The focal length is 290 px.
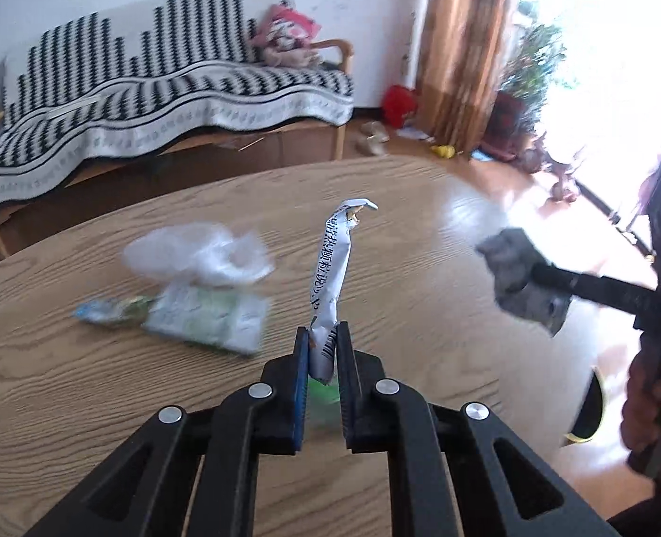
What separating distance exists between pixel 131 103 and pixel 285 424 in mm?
1052

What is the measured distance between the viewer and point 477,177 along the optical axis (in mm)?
1691

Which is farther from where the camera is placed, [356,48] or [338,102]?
[356,48]

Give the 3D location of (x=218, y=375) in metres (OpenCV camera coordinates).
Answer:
(-0.090, 0.087, 0.211)

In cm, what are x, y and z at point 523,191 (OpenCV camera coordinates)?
(143.8, -55.7, 174.3)

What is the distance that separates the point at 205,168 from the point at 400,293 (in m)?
1.326

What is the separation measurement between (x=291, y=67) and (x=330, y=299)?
131.8 centimetres

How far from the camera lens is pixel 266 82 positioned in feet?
2.905

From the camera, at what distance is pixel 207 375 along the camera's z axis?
0.209 meters

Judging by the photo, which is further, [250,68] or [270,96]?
[250,68]

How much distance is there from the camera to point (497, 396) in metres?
0.225

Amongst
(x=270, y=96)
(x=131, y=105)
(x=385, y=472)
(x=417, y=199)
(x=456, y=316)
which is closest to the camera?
(x=385, y=472)

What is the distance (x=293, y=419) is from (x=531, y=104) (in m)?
2.789

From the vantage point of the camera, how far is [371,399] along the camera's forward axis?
0.074 m

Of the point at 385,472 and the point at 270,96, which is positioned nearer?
the point at 385,472

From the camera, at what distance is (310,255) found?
0.322m

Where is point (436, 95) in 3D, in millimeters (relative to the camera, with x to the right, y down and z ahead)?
(813, -1299, 1802)

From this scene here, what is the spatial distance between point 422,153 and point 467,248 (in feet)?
5.431

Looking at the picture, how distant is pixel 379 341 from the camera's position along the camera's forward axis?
0.257 meters

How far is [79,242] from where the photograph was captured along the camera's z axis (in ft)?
0.907

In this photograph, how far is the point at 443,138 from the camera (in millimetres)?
1908

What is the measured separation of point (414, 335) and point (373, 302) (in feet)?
0.175

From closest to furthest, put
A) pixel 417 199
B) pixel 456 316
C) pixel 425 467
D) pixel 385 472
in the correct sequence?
pixel 425 467 < pixel 385 472 < pixel 456 316 < pixel 417 199
